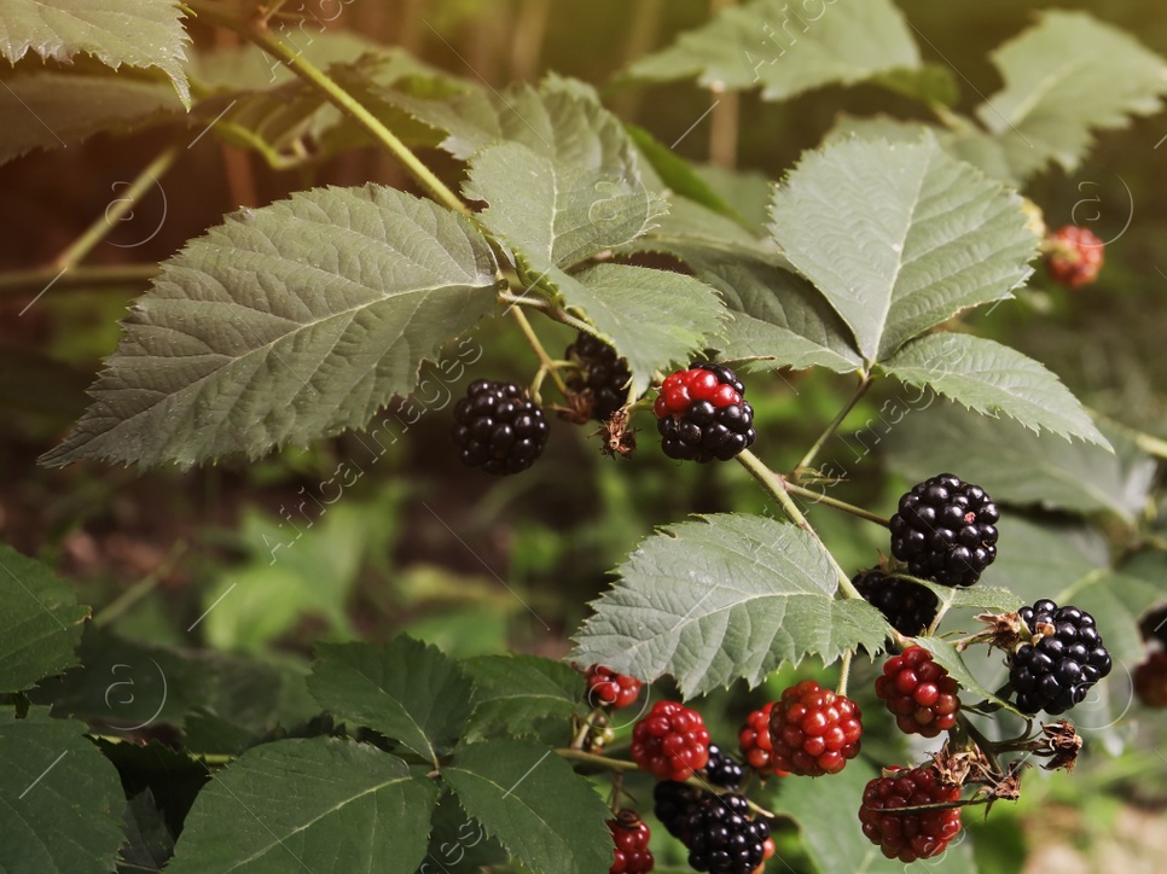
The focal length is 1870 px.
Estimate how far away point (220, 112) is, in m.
0.43
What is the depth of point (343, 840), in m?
0.34
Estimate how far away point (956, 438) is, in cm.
49.8
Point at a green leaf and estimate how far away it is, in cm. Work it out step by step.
Location: (286, 328)
Edge pixels: (44, 460), (476, 232)
Size in the image = sqrt((476 - 44)**2 + (460 - 232)**2) = 488 px
Physical size ~ 8.8 cm
Distance from the camera = focal length * physical size / size in the image = 1870 * 8.8 / 488 = 33.7 cm
